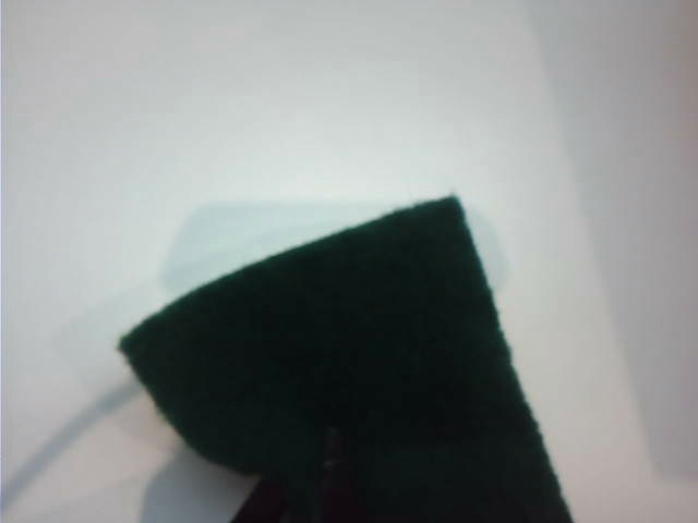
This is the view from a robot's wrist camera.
Of the point at [680, 60] and the point at [495, 354], the more distant from the viewpoint is the point at [680, 60].
Out of the point at [390, 93] and the point at [436, 331], closest to the camera is the point at [436, 331].
The distance between the camera and the point at [154, 248] comes out to one hundred twelve millimetres.
For the point at [305, 197] versus the point at [634, 136], closer to the camera is the point at [305, 197].
The estimated distance from the point at [390, 93] to the point at [154, 248] is seventy-three millimetres.
